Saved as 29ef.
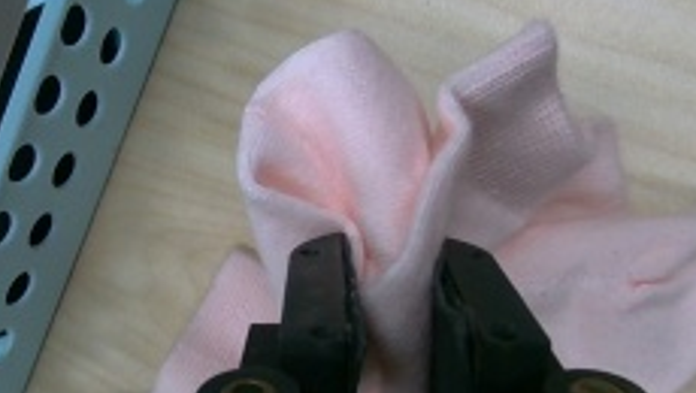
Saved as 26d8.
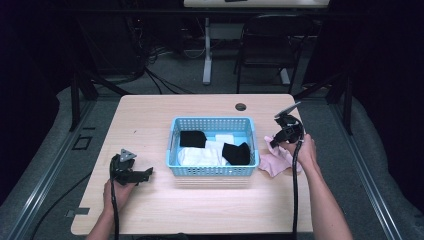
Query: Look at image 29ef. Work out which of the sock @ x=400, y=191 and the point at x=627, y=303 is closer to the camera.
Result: It looks like the sock @ x=400, y=191 is nearer.
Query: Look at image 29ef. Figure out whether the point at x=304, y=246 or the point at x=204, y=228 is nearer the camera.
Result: The point at x=304, y=246 is nearer.
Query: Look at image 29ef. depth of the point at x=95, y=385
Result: It's about 0.169 m away.
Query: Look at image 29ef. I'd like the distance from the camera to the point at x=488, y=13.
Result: Looks like 0.158 m.
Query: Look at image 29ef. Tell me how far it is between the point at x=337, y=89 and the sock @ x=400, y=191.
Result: Best guess: 0.021 m.
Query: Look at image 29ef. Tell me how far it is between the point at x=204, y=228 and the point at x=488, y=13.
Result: Close to 0.086 m.
